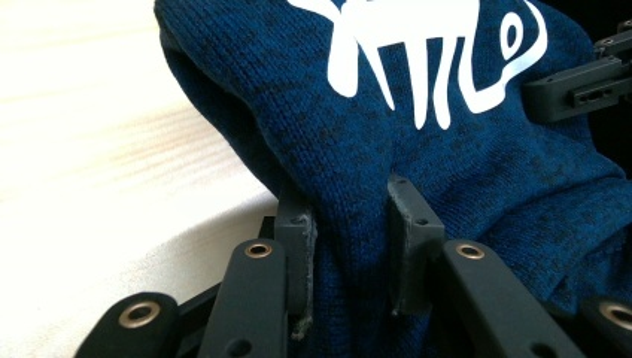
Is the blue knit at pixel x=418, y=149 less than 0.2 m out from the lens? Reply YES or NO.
YES
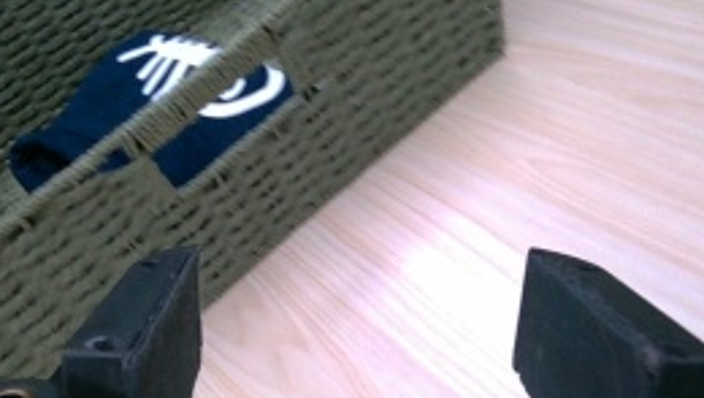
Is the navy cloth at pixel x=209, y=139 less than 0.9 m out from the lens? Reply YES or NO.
YES
